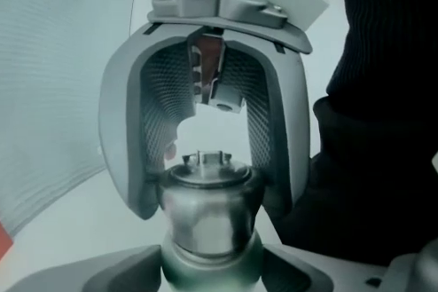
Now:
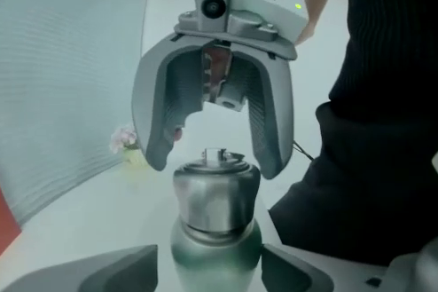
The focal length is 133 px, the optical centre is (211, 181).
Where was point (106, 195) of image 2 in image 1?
[98, 201]
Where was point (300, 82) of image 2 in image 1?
hidden
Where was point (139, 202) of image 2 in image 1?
hidden
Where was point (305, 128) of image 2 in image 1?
hidden
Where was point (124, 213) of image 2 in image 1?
[117, 220]
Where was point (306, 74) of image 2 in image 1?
hidden
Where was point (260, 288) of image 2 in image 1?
out of view
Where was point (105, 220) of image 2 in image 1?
[98, 228]
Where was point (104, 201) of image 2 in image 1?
[96, 207]
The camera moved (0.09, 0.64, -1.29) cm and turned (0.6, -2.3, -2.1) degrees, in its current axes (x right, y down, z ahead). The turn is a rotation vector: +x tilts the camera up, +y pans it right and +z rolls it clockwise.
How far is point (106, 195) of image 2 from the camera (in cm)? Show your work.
Same point in image 1: (98, 201)
Lens distortion: too large to triangulate
Estimated depth ≈ 35.5 cm
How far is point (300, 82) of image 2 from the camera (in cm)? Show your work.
Same point in image 1: hidden, so can't triangulate
Estimated depth ≈ 76.1 cm
